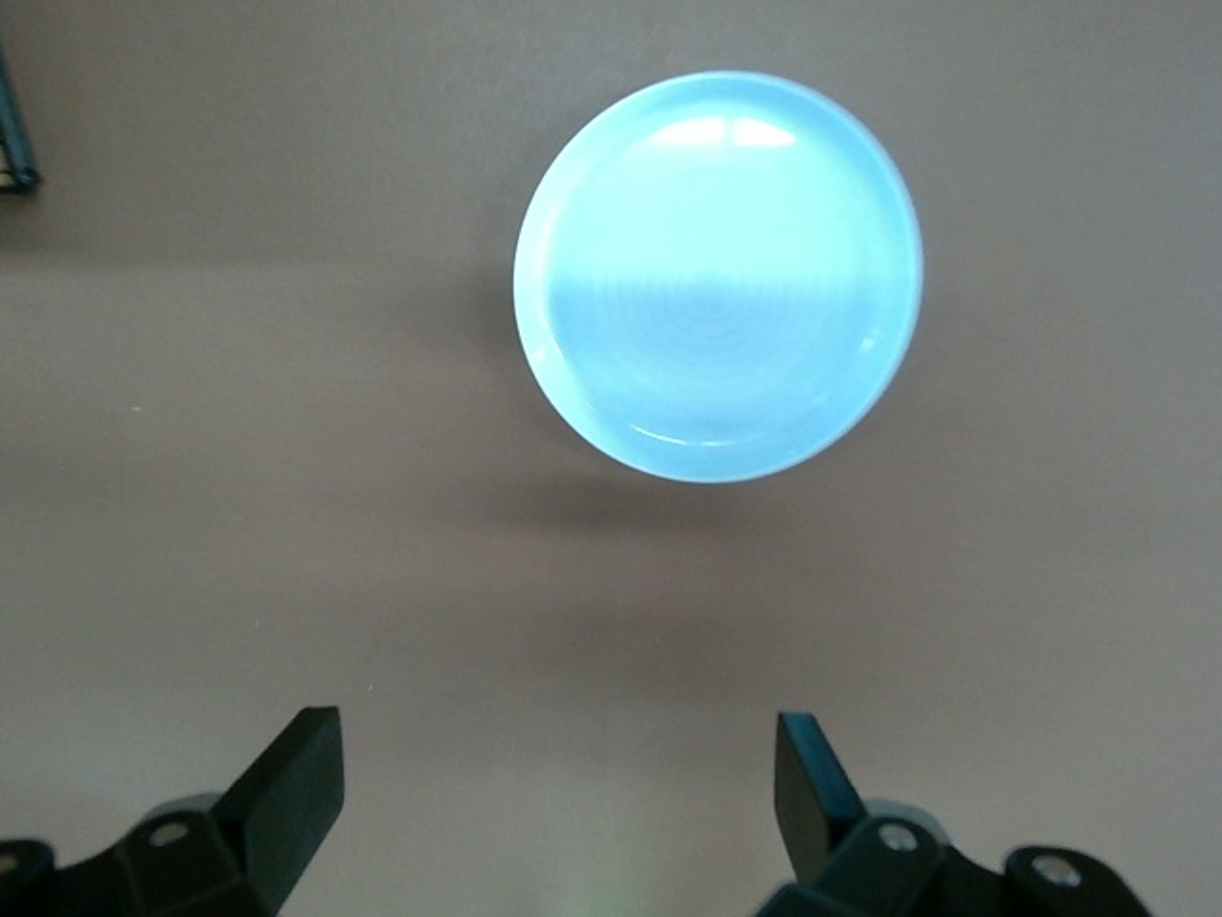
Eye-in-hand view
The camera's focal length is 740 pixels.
**What does the pale blue plate measure across? Roughly is fine. Use a full sentence.**
The breadth of the pale blue plate is about 19 cm.

